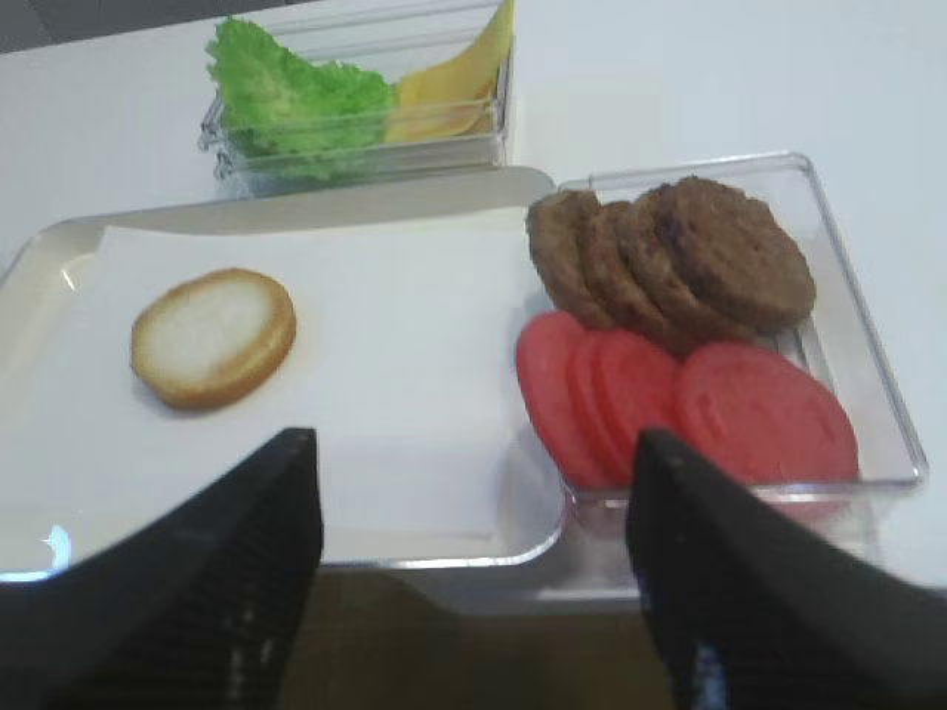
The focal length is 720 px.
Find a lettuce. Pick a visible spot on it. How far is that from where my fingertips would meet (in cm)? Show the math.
Where the fingertips would meet: at (474, 480), depth ≈ 12.2 cm
Lettuce: at (293, 111), depth ≈ 50.5 cm
Ahead = object depth - fingertip depth = 50.5 - 12.2 = 38.3 cm
Right of the fingertips ≈ -12.8 cm
Down from the fingertips ≈ -17.9 cm
Total distance = √(ahead² + right² + down²) = √(38.3² + (-12.8)² + (-17.9)²) = 44.2 cm
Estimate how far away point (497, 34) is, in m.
0.462
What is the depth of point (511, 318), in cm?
40.7
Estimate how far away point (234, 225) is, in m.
0.493
